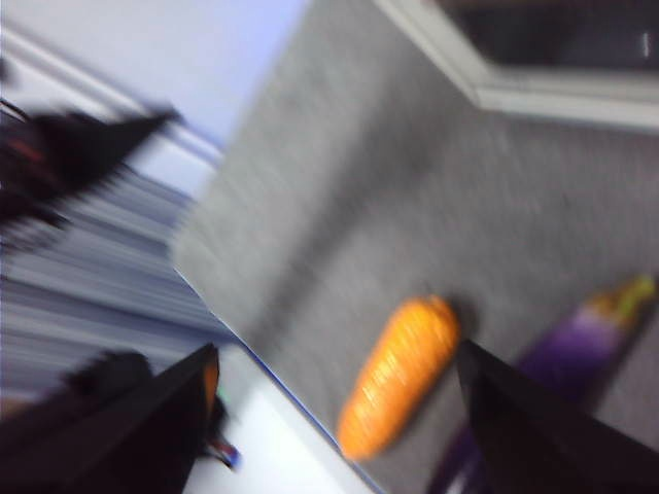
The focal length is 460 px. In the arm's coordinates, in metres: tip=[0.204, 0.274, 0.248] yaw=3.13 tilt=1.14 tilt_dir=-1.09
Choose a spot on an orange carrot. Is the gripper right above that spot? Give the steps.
Orange carrot: at (396, 376)
Where the gripper would land: (622, 450)
Gap right in the image ≈ -0.118 m
Gap up in the image ≈ 0.055 m
Image right, in the arm's axes = (cos(yaw), sin(yaw)) = (cos(3.13), sin(3.13)) = (-1.000, 0.012)
Image up, in the arm's axes = (-sin(yaw), cos(yaw)) = (-0.012, -1.000)
Move = gap right × image right + gap up × image up = -0.118 × (-1.000, 0.012) + 0.055 × (-0.012, -1.000) = (0.117, -0.056) m
Target = tip + move = (0.204, 0.274) + (0.117, -0.056) = (0.321, 0.218) m
Length of the move = √(0.117² + (-0.056)²) = 0.130 m
Lined up (within 0.02 m)? 0.130 ≥ 0.02, so no
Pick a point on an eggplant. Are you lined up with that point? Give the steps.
Eggplant: at (582, 333)
Where the gripper would land: (622, 450)
Gap right in the image ≈ -0.003 m
Gap up in the image ≈ 0.066 m
Image right, in the arm's axes = (cos(yaw), sin(yaw)) = (cos(3.13), sin(3.13)) = (-1.000, 0.012)
Image up, in the arm's axes = (-sin(yaw), cos(yaw)) = (-0.012, -1.000)
Move = gap right × image right + gap up × image up = -0.003 × (-1.000, 0.012) + 0.066 × (-0.012, -1.000) = (0.002, -0.066) m
Target = tip + move = (0.204, 0.274) + (0.002, -0.066) = (0.206, 0.208) m
Length of the move = √(0.002² + (-0.066)²) = 0.066 m
Lined up (within 0.02 m)? 0.066 ≥ 0.02, so no
